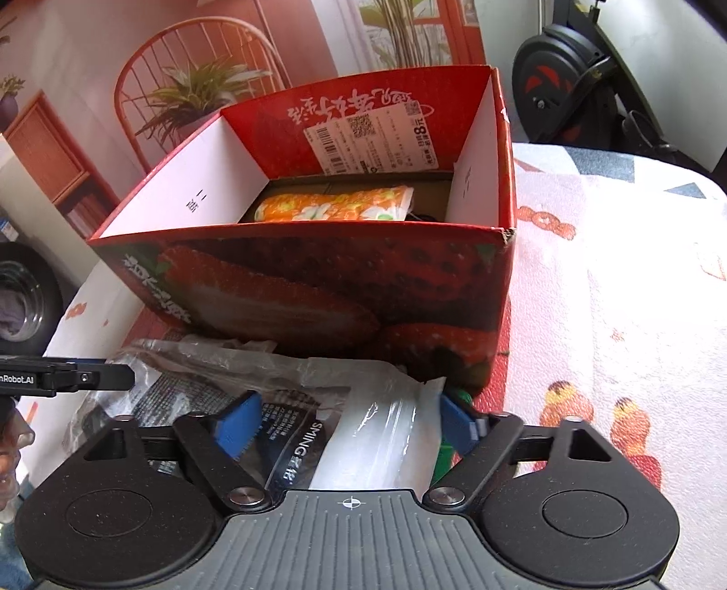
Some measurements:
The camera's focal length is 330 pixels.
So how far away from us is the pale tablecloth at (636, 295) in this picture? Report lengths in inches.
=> Approximately 7.7 inches.
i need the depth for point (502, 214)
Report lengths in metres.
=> Approximately 0.110 metres.
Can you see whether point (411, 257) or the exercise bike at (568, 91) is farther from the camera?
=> The exercise bike at (568, 91).
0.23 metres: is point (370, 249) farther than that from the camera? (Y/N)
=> N.
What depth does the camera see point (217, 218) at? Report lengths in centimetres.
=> Approximately 34.2 centimetres.
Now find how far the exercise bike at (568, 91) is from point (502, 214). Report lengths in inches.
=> Approximately 38.7 inches.
